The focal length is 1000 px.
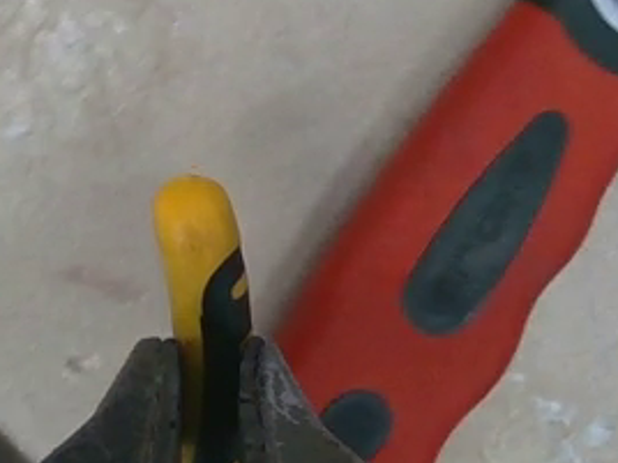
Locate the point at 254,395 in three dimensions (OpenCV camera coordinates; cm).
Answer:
(-0.7, 1.9, 11.7)

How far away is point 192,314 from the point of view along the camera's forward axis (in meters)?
0.141

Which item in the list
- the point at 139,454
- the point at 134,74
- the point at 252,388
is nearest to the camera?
the point at 139,454

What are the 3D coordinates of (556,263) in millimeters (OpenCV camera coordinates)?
(41, 5, 170)

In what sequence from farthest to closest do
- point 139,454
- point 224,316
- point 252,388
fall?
point 224,316
point 252,388
point 139,454

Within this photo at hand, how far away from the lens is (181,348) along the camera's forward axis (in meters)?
0.137

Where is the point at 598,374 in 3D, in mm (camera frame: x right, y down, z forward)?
(53, 26, 190)

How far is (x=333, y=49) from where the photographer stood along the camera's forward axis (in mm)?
168

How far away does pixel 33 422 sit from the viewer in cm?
17.8

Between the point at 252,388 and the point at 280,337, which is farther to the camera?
the point at 280,337

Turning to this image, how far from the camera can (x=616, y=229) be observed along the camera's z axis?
18.3 centimetres

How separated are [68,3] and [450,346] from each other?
0.276 feet

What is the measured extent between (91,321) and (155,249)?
0.017 meters

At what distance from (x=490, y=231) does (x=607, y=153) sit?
23mm

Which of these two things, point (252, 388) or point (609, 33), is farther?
point (609, 33)

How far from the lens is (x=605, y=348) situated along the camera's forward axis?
0.188 meters

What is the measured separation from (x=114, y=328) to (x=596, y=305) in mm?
87

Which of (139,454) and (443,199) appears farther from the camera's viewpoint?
(443,199)

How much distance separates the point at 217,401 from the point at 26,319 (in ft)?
0.232

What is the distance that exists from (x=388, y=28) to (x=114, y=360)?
0.246ft

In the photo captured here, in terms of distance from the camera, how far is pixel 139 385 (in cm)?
11.8

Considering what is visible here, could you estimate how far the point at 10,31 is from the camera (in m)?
0.161

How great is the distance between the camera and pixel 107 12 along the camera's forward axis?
162 mm
